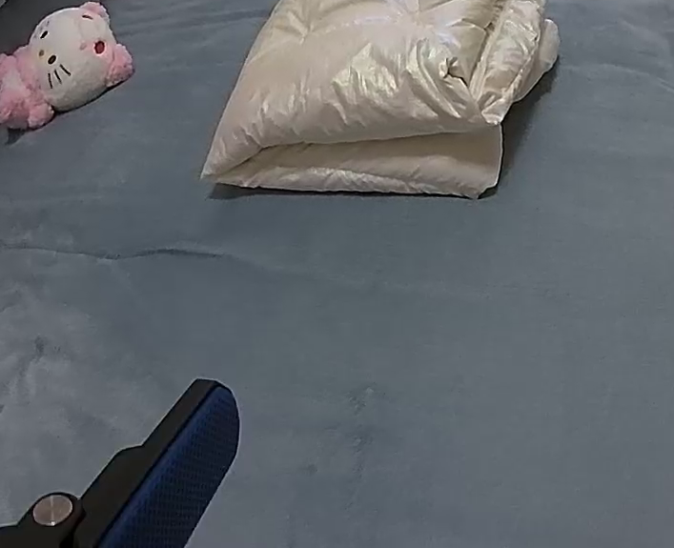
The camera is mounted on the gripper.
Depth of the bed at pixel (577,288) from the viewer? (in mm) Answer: Looks like 395 millimeters.
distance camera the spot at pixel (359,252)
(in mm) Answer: Depth: 472 millimeters.
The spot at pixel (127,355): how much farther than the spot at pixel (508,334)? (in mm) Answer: The gap is 66 millimeters.
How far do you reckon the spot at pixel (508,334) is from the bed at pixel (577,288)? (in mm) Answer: Somewhere around 64 millimeters.
